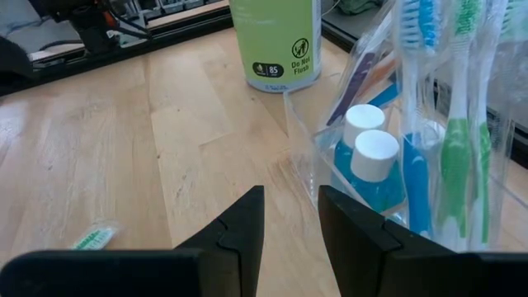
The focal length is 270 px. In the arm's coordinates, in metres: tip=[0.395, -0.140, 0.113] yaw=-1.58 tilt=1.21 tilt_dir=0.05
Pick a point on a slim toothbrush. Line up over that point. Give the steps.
Slim toothbrush: at (455, 155)
Where the gripper would land: (305, 296)
Error right in the image ≈ 0.078 m
Error up in the image ≈ 0.022 m
Image right, in the arm's axes = (cos(yaw), sin(yaw)) = (cos(-1.58), sin(-1.58)) = (-0.009, -1.000)
Image up, in the arm's axes = (-sin(yaw), cos(yaw)) = (1.000, -0.009)
Move = error right × image right + error up × image up = 0.078 × (-0.009, -1.000) + 0.022 × (1.000, -0.009) = (0.021, -0.078) m
Goal = tip + move = (0.395, -0.140) + (0.021, -0.078) = (0.416, -0.218) m
Distance to move = √(0.021² + (-0.078)²) = 0.081 m
Lined up before moving (within 0.02 m)? 0.081 ≥ 0.02, so no
